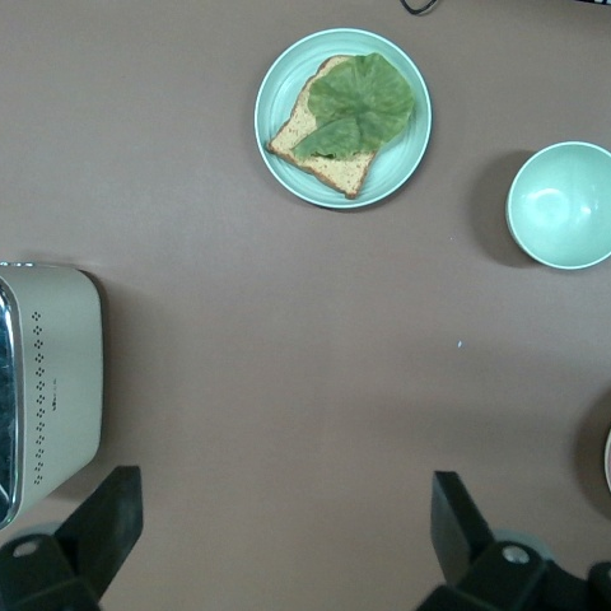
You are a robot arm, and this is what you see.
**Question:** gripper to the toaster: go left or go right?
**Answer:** left

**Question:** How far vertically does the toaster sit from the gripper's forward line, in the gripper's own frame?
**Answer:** up: 1.6 cm

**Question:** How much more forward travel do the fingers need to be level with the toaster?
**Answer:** approximately 26.9 cm

